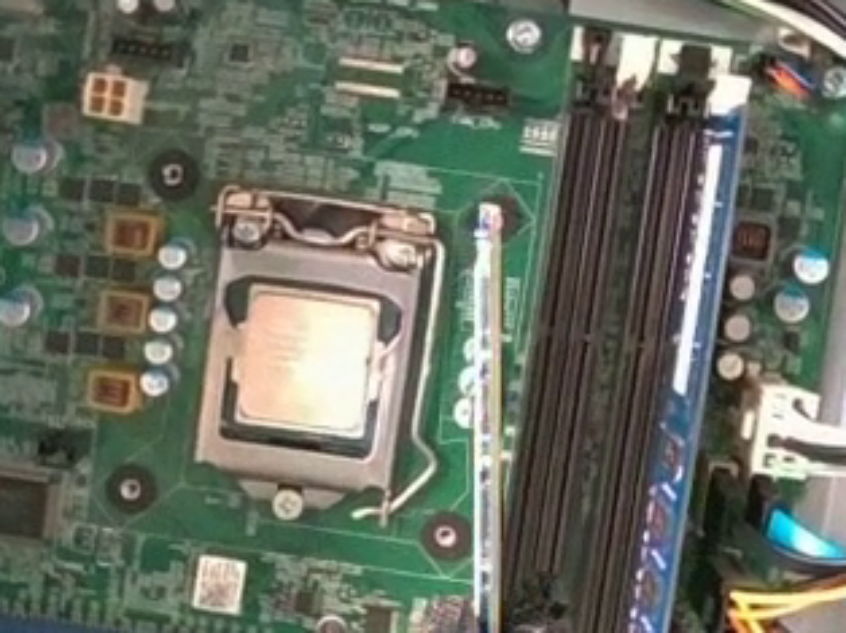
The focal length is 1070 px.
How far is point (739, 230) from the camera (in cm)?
24.2
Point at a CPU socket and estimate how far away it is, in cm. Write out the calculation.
Location: (330, 281)
Edges: (307, 504), (336, 204)
Apparent size = √((336 - 307)² + (504 - 204)²) = 301 px
Actual size ≈ 7.1 cm
Depth = focal length · actual size / apparent size = 1070 · 7.1 / 301 = 25.2 cm
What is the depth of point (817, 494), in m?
0.259
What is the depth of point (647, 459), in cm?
24.3
